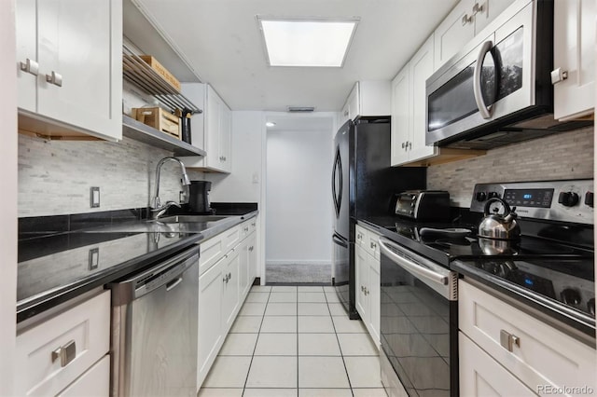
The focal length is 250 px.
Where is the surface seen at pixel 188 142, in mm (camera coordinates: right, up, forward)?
(-947, 488, 2174)

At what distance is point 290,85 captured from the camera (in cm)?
240

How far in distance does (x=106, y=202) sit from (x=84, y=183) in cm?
20

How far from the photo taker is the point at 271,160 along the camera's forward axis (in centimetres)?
413

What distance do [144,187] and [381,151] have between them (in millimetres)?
1956

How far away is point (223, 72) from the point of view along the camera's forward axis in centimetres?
215

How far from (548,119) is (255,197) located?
2.70 metres

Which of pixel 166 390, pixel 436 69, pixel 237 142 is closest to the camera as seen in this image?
pixel 166 390

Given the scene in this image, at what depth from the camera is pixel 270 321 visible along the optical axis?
221 cm

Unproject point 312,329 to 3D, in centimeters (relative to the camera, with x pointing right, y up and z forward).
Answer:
(12, -108, 208)

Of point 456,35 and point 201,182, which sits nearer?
point 456,35

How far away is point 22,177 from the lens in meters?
1.04

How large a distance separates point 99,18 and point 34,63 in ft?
1.37

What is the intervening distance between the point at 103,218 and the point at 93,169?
0.95 feet

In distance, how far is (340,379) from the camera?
1518 millimetres

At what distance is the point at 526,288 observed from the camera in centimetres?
58

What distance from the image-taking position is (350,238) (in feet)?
7.44

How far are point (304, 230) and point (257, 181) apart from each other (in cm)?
137

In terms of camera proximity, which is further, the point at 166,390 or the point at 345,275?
the point at 345,275

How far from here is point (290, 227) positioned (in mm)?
4164

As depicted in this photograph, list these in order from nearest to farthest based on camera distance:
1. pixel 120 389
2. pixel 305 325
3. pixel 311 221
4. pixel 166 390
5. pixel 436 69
pixel 120 389 → pixel 166 390 → pixel 436 69 → pixel 305 325 → pixel 311 221

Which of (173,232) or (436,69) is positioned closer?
(173,232)

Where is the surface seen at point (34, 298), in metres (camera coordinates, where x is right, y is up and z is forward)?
(-0.51, -0.20, 0.49)
